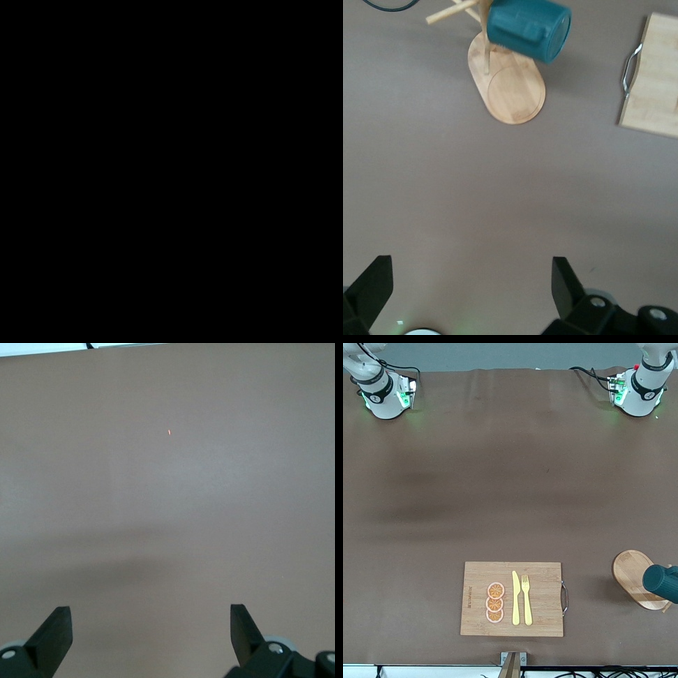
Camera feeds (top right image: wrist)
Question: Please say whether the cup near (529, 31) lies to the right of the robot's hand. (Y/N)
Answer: Y

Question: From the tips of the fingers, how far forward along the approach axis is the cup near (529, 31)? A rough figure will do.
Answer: 0.21m forward.

